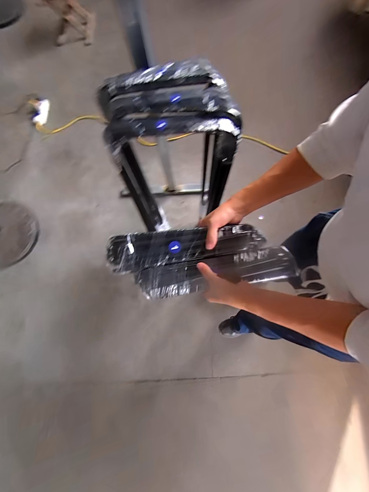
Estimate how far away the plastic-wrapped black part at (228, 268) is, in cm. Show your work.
Endpoints: (136, 284), (294, 260)
Physical span ≈ 33.1 cm
Span in the image = √((294 − 136)² + (284 − 260)²) = 160 px
Focal length ≈ 210 px
Distance from the camera = focal length × physical span / span in the image = 210 × 33.1 / 160 = 43.4 cm
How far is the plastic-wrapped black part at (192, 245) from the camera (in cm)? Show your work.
Endpoints: (106, 255), (265, 239)
Physical span ≈ 33.7 cm
Span in the image = √((265 − 106)² + (255 − 239)²) = 160 px
Distance from the camera = focal length × physical span / span in the image = 210 × 33.7 / 160 = 44.2 cm
